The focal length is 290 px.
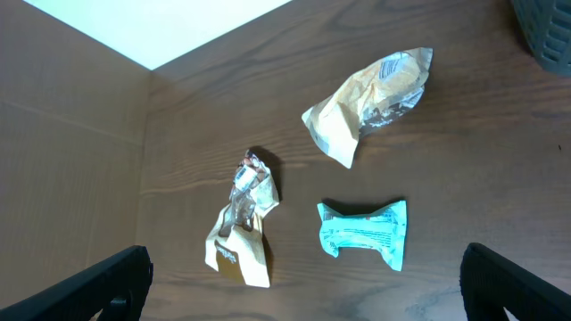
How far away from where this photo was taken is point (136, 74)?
74.9 cm

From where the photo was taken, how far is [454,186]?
1.211 feet

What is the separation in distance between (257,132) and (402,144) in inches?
10.38

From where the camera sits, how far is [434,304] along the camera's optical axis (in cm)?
35.2

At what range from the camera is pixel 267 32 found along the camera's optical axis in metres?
0.60

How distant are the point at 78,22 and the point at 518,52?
812 mm

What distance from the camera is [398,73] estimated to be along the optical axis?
39.5 centimetres

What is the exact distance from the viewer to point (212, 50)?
2.213 ft

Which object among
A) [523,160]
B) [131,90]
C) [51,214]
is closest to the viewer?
[523,160]

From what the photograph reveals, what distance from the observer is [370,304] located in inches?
15.23

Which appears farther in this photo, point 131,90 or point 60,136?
point 131,90

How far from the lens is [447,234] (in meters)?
0.36

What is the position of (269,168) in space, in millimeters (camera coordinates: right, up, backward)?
(-32, -15, -517)

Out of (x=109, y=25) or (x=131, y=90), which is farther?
(x=131, y=90)

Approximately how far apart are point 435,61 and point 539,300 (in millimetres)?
425

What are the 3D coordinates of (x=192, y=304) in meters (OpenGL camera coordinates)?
(-0.178, -0.269, -0.537)

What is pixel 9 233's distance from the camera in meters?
0.49

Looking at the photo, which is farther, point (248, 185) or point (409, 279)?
point (248, 185)

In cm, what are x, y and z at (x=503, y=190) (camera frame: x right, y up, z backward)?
(25.8, -3.6, -34.3)

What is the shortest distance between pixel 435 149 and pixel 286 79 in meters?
0.29

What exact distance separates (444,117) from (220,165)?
40.1 centimetres

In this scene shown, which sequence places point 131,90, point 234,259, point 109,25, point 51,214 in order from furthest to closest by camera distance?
point 131,90 > point 109,25 > point 51,214 > point 234,259

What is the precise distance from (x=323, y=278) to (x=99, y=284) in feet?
1.30
